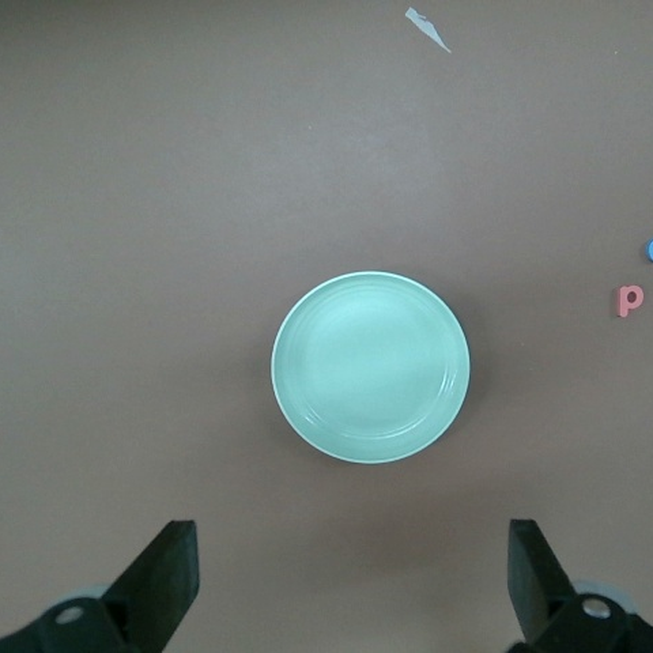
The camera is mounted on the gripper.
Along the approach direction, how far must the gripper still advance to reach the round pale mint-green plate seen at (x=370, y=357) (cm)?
38.4
